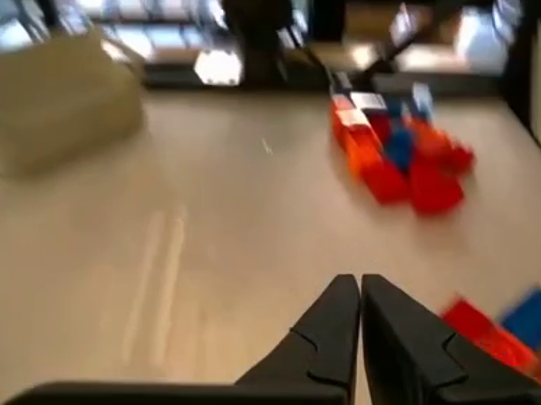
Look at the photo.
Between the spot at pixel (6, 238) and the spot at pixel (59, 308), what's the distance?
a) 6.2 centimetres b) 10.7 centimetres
b) 10.7 centimetres

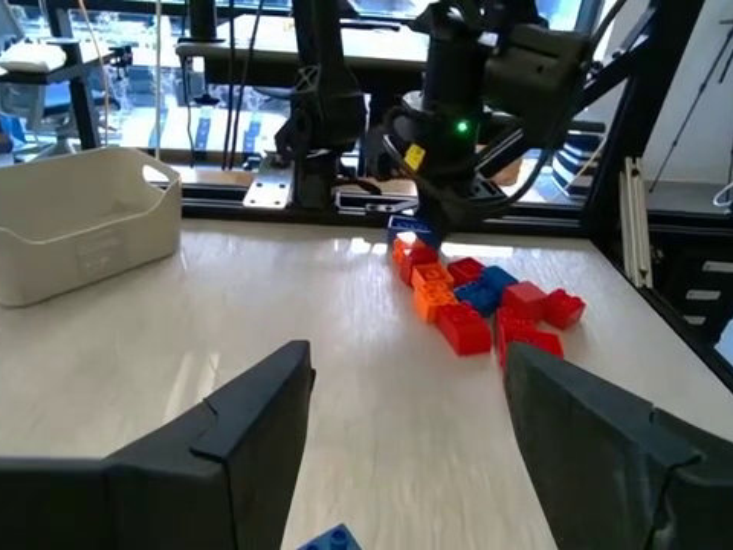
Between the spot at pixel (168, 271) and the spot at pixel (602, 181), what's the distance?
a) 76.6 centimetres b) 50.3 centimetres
b) 50.3 centimetres

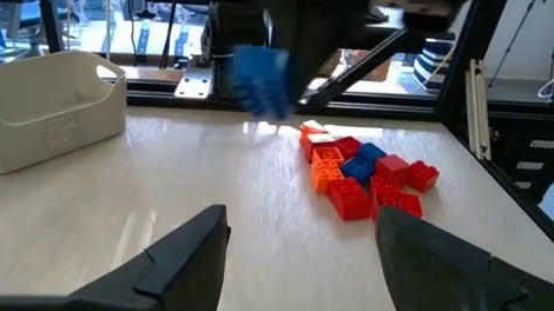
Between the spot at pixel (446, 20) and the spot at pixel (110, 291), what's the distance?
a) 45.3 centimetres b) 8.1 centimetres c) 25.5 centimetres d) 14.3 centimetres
c) 25.5 centimetres

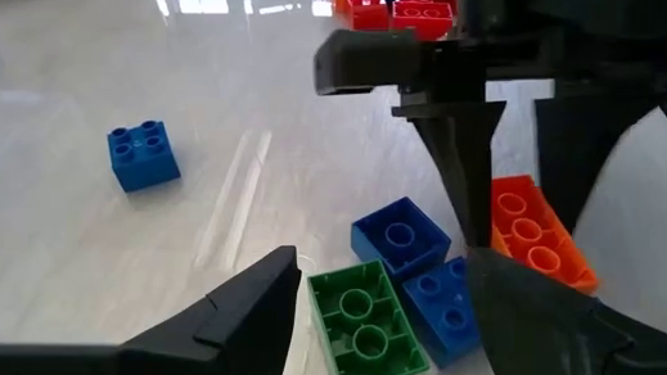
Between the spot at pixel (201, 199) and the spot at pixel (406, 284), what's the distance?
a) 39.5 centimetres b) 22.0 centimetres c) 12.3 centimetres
c) 12.3 centimetres

